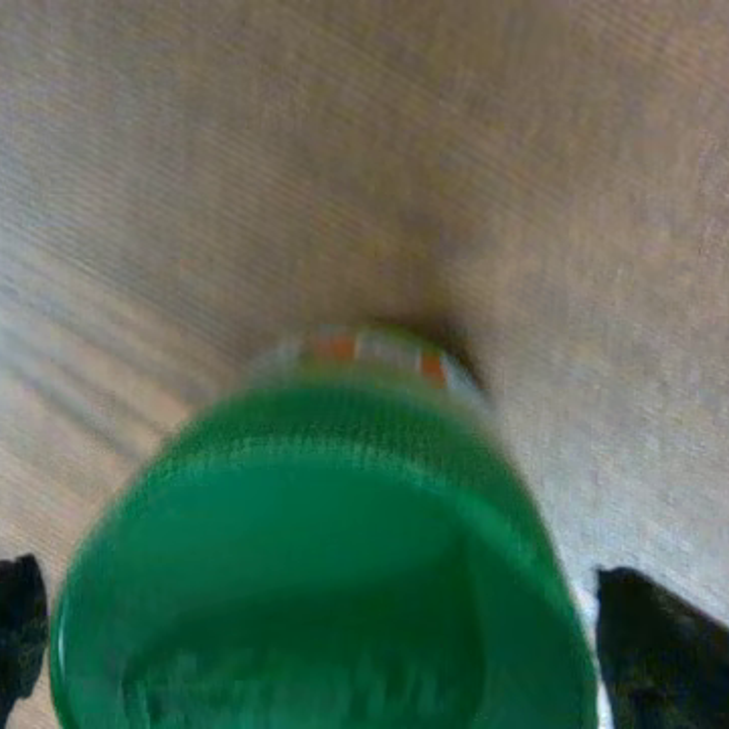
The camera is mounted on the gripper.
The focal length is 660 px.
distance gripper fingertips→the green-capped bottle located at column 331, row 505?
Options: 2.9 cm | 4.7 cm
2.9 cm
